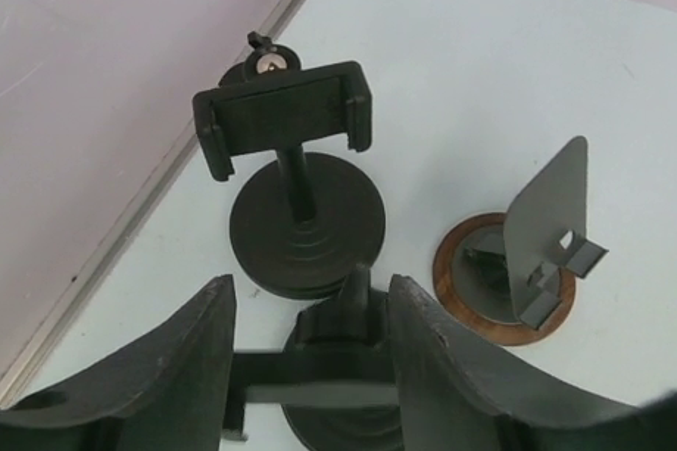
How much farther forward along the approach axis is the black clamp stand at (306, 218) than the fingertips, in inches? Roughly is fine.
7 in.
